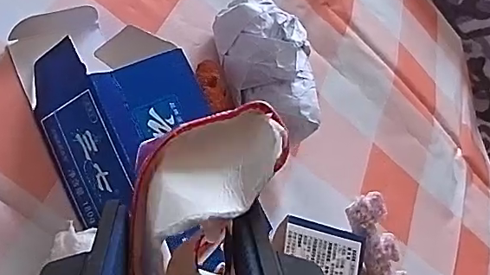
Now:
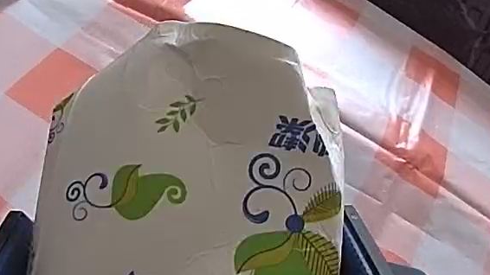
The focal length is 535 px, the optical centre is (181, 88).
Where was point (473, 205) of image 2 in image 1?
[376, 50]
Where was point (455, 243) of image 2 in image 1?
[359, 82]
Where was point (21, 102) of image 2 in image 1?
out of view
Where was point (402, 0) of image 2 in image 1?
out of view
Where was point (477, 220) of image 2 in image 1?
[378, 65]
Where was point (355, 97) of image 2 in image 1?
out of view
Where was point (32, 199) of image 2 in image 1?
out of view
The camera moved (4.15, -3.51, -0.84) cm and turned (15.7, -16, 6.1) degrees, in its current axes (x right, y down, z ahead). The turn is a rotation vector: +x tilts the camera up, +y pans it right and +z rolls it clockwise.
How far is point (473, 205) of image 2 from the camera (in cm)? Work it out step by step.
Same point in image 1: (376, 50)
Lens distortion: too large to triangulate
Depth by eye ≈ 34.4 cm
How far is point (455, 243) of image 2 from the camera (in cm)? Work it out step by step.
Same point in image 1: (359, 82)
Lens distortion: too large to triangulate
Depth by eye ≈ 32.2 cm
